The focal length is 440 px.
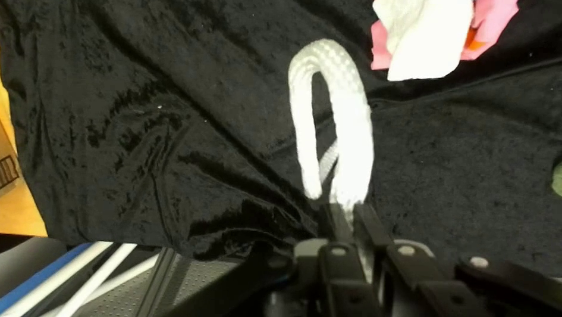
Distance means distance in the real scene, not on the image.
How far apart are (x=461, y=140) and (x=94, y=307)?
4.035 feet

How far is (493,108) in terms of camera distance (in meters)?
0.496

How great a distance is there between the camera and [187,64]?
0.543 m

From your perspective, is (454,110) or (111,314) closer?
(454,110)

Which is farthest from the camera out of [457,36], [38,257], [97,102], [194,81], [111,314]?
[38,257]

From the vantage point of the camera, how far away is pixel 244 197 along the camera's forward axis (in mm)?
601

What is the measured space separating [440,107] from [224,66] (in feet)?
0.849

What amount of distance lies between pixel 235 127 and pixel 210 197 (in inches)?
4.54

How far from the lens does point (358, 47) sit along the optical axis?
49.6cm

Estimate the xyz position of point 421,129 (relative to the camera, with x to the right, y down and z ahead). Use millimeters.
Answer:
(166, -34, 521)

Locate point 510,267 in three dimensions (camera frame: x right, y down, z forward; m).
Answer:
(0.062, 0.030, 0.120)

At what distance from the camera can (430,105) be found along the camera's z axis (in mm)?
508

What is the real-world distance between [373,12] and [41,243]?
1.515 meters

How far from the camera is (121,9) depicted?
53.0 centimetres

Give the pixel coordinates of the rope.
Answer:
(353,136)

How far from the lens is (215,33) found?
1.706ft

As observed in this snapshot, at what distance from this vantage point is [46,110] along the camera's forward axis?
604mm

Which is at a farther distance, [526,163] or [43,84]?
[43,84]
